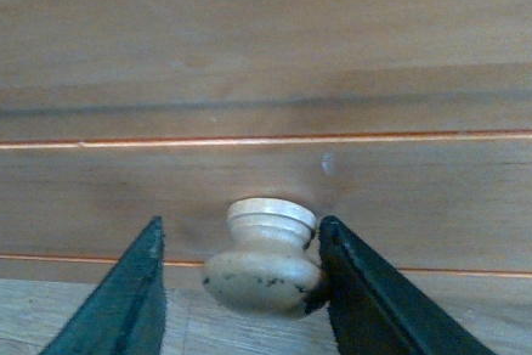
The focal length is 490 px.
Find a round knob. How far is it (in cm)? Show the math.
Pixel: (265, 274)
Edges: (260, 313), (270, 198)
Apparent size = sqrt((270 - 260)**2 + (313 - 198)**2) = 115 px
True size ~ 2.2 cm
Depth = focal length * true size / apparent size = 490 * 2.2 / 115 = 9.4 cm
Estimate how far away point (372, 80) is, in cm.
6.4
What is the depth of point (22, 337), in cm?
42.6
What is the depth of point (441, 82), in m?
0.063
